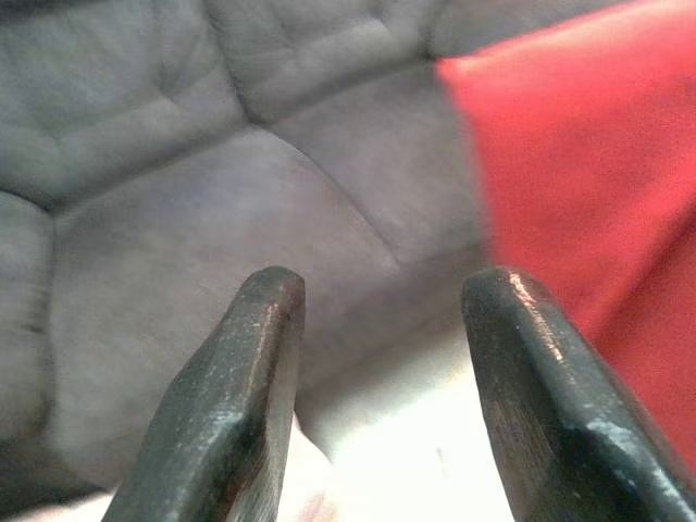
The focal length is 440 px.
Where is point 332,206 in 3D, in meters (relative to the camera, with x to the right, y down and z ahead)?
(-0.031, -0.083, 0.702)

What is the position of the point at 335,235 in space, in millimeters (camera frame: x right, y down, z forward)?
(-24, -35, 664)

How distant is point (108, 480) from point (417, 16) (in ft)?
3.510

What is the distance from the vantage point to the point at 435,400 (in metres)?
0.884

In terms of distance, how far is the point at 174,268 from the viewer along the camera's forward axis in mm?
633

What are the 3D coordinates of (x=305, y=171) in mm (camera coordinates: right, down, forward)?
(-81, -153, 772)

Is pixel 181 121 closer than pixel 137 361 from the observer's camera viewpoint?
No

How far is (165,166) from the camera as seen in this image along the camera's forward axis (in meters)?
0.876

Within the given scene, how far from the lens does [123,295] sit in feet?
2.014

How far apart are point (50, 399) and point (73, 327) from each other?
100 mm

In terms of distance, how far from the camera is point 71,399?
1.772ft

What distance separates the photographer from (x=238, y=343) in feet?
0.219

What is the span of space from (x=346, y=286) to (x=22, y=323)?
424 mm

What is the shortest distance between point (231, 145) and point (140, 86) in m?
0.199

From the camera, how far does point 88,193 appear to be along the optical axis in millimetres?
863

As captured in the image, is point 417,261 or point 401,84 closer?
point 417,261

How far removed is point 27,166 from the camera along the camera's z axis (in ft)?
2.688

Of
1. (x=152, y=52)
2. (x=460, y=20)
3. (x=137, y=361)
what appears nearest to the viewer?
(x=137, y=361)

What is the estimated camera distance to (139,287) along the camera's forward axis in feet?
2.026

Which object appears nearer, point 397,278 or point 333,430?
point 397,278

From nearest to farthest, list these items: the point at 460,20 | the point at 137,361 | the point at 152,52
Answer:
1. the point at 137,361
2. the point at 152,52
3. the point at 460,20

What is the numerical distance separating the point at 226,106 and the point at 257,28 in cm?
16.7

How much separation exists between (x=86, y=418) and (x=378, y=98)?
73.5 cm
